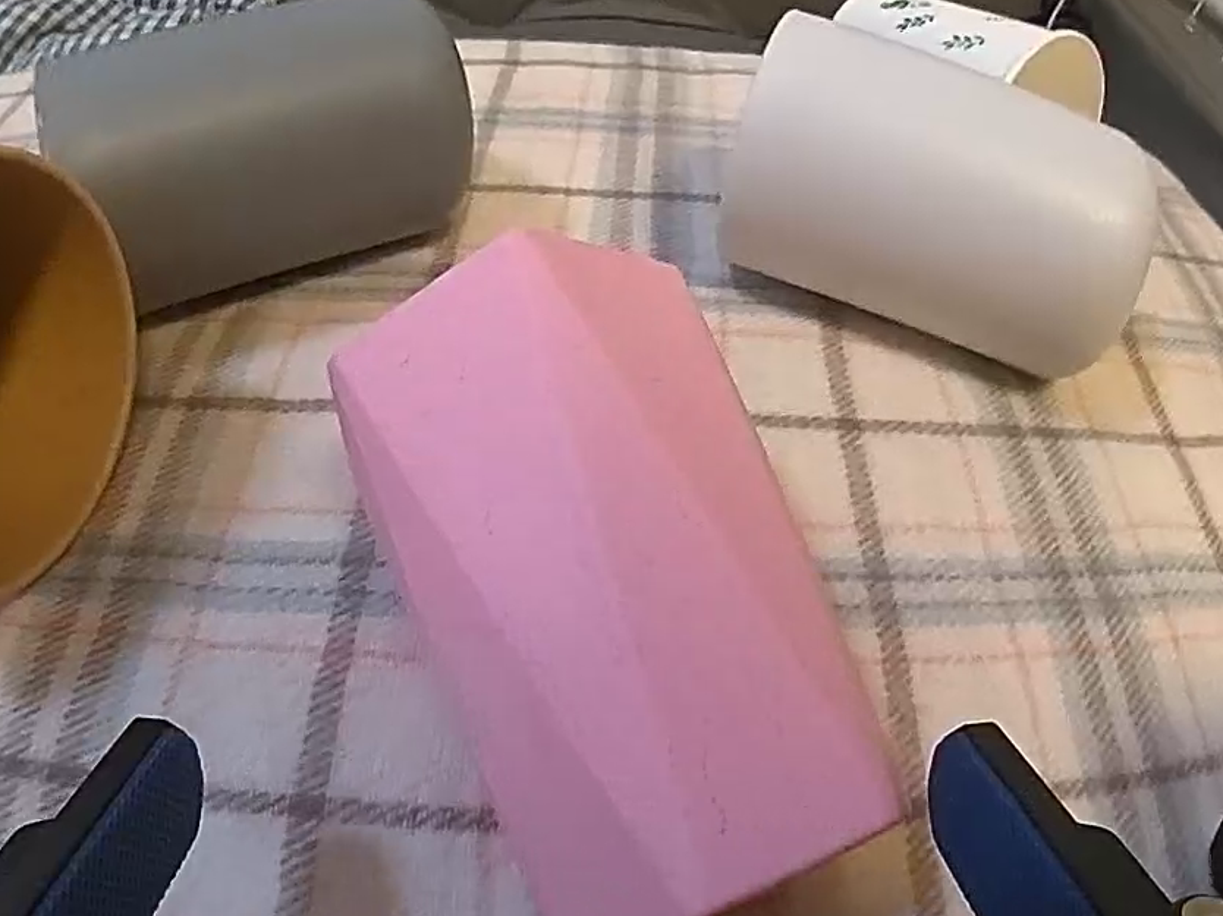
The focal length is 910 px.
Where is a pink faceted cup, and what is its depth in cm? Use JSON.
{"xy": [600, 572], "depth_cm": 10.9}
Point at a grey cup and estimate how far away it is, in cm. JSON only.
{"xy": [263, 139], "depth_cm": 18.7}
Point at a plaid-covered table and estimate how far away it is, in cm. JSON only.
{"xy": [1113, 586], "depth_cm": 17.6}
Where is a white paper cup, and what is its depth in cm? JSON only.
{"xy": [981, 44], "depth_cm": 23.0}
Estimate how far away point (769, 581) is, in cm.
11.0
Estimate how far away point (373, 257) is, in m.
0.236
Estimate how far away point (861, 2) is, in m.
0.269
